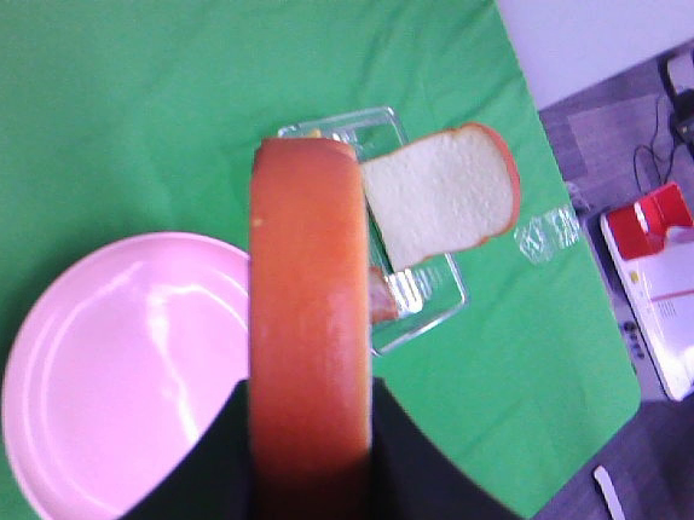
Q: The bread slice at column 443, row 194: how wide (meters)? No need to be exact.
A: 0.13 meters.
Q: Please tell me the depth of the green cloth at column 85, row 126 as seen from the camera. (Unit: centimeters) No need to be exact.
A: 42 centimeters.
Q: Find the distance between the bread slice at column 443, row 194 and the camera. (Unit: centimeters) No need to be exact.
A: 50 centimeters.
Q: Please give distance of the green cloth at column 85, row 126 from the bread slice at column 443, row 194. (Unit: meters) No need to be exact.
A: 0.28 meters.
